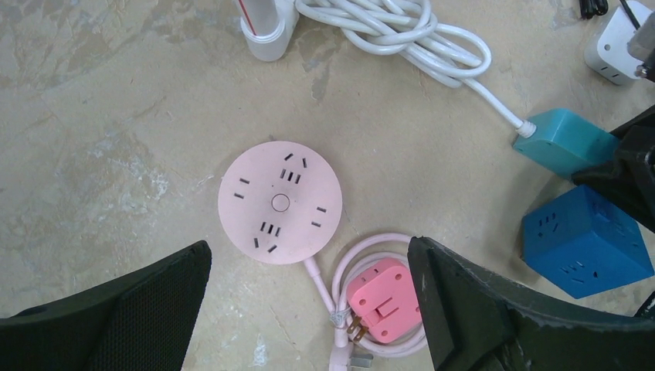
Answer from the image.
- the round pink power socket @ (280,201) est. width: 4 inches
- distance from camera to the blue cube socket @ (585,251): 10 inches
- depth at the round pink power socket @ (280,201): 11 inches
